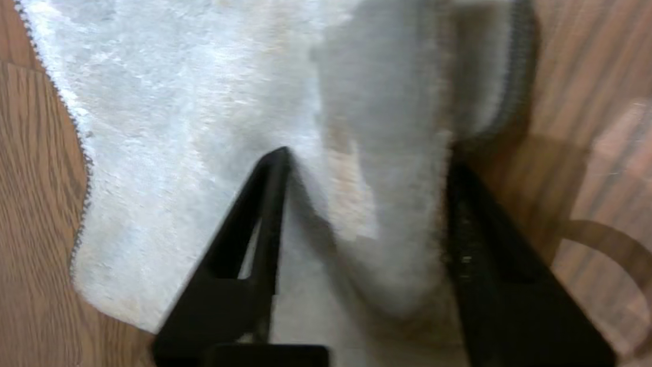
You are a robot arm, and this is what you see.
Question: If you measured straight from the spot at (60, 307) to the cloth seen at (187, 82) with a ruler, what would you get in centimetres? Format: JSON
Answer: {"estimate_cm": 17.8}

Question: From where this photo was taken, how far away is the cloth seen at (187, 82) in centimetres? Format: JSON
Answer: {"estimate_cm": 13.1}

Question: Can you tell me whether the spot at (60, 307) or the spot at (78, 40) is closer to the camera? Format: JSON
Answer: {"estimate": "spot at (78, 40)"}

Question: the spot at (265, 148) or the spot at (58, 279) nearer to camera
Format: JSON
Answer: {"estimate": "spot at (265, 148)"}

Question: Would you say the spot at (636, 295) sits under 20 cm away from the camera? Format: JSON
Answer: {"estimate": true}

